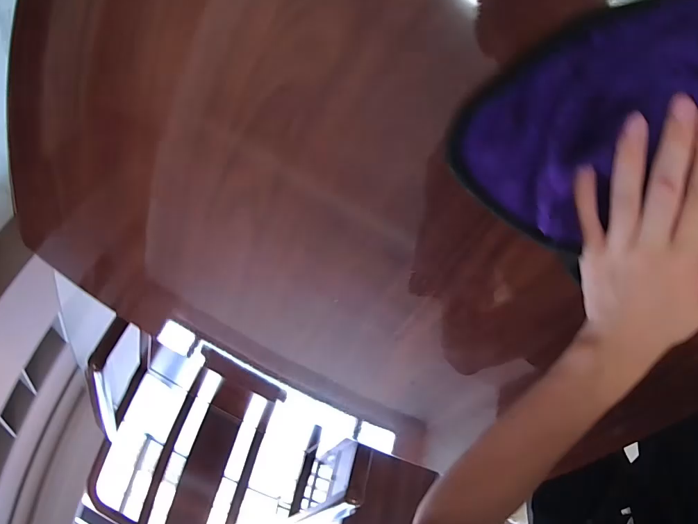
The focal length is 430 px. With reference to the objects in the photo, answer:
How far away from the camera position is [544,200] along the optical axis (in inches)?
8.93

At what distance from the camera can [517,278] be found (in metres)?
0.286

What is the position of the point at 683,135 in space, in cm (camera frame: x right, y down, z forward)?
(17.1, -7.6, 17.0)

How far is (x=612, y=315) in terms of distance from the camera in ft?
0.765

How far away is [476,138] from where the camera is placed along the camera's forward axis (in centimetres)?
23.1

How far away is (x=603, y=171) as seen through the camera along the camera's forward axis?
0.687 ft

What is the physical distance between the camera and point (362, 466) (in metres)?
0.852

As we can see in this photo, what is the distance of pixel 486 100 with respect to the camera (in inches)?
8.54

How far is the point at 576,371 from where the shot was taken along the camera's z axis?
0.846 feet

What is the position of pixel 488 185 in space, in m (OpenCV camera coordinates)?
(0.082, -0.047, 0.245)

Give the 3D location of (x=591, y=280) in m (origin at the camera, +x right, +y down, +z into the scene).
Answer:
(0.155, 0.009, 0.243)

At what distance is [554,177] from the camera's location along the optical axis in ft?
0.677
